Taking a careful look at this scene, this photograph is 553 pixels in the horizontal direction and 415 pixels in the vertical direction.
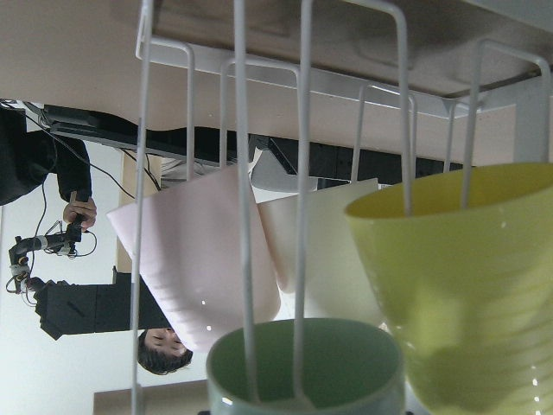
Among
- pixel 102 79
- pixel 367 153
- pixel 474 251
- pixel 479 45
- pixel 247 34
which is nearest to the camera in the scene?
pixel 474 251

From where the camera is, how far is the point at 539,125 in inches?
9.29

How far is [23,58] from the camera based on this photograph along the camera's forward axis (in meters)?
0.271

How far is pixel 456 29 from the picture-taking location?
0.188 m

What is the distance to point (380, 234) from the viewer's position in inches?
5.28

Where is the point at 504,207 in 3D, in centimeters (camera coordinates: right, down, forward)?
(6.4, -0.1, 11.3)

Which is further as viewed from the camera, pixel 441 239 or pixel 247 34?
pixel 247 34

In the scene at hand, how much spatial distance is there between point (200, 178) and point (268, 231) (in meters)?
0.055

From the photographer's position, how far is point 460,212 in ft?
0.384

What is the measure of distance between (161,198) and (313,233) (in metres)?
0.078

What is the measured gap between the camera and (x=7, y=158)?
1.207m

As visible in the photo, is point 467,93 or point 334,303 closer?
point 334,303

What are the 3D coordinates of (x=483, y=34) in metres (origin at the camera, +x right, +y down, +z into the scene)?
(0.099, -0.084, 0.191)

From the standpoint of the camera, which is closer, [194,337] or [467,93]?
[194,337]

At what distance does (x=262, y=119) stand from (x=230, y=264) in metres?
0.270

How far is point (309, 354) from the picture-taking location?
17.5 cm

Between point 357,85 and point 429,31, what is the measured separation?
76mm

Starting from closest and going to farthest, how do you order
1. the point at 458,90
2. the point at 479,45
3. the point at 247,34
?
the point at 479,45, the point at 247,34, the point at 458,90

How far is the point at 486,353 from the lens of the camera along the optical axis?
127 millimetres

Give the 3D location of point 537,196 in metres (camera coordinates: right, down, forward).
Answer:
(0.073, -0.004, 0.113)

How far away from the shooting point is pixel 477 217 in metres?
0.115

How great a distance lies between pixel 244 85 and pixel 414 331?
0.333 feet

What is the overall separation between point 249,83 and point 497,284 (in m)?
0.235
